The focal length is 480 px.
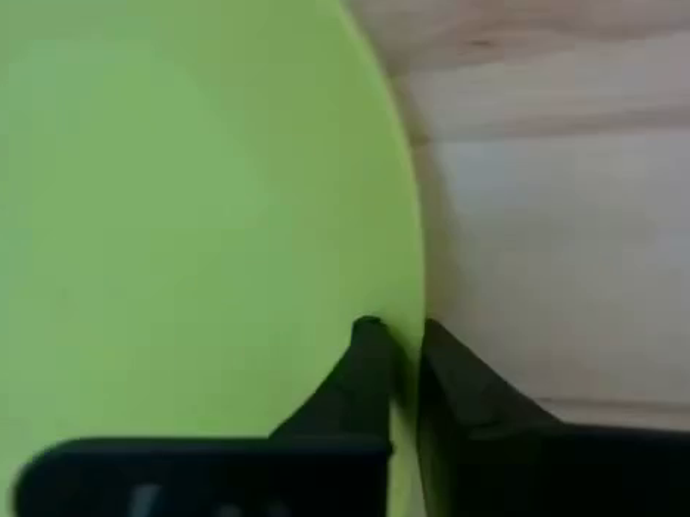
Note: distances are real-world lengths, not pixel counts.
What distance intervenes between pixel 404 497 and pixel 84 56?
149 mm

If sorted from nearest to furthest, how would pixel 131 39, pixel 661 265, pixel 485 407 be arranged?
pixel 485 407 → pixel 661 265 → pixel 131 39

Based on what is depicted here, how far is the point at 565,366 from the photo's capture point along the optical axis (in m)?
0.111

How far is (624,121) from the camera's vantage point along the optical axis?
4.16 inches

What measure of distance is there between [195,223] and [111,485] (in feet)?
0.344

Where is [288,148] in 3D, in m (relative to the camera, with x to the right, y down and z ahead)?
(-0.015, -0.028, 0.122)

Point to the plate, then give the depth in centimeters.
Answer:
(162,214), 13.4 centimeters

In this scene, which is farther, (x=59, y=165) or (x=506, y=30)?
(x=59, y=165)

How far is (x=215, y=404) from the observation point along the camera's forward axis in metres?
0.133

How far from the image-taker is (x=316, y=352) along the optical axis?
4.79 inches

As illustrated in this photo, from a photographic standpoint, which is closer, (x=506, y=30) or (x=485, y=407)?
(x=485, y=407)

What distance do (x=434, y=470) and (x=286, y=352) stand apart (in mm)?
60

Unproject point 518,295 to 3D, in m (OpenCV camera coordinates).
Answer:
(0.041, 0.009, 0.113)

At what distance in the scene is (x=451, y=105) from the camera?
0.379 ft

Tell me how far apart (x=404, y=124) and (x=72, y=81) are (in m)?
0.099

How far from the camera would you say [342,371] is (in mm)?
76

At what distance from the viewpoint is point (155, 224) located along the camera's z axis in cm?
13.5

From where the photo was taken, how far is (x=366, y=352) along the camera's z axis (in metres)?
0.085
